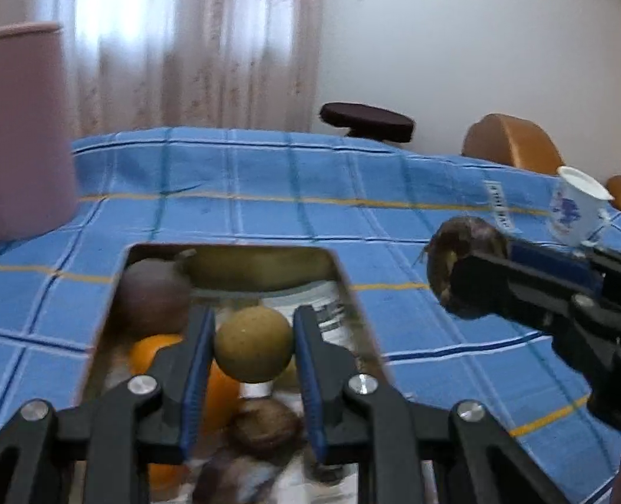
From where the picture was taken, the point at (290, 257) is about 25.8cm away.
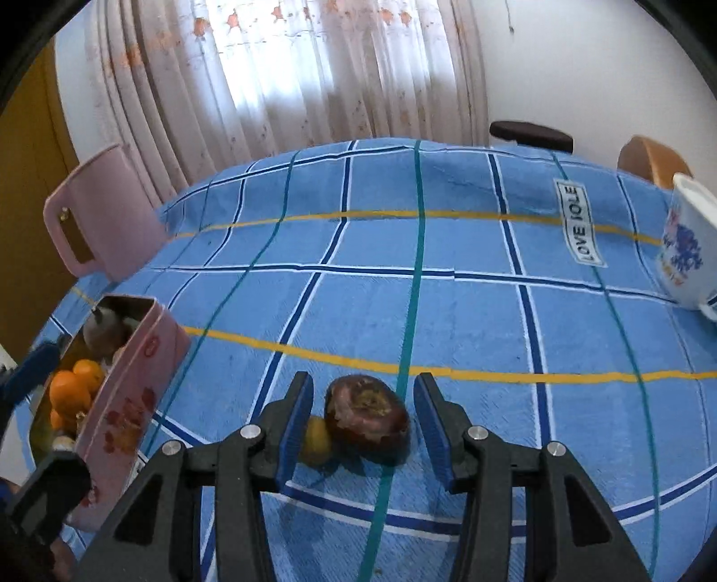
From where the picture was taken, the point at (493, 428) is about 11.1cm away.
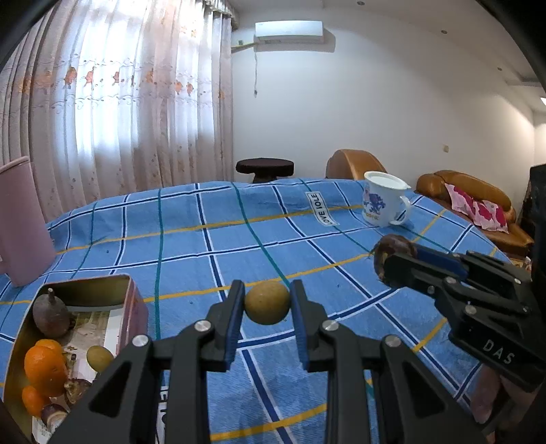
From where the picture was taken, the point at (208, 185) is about 39.9cm away.
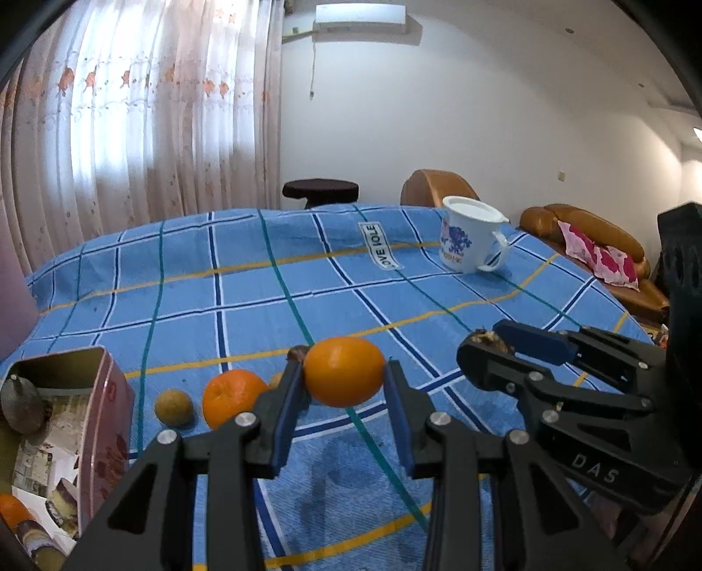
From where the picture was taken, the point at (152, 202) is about 102.0cm away.
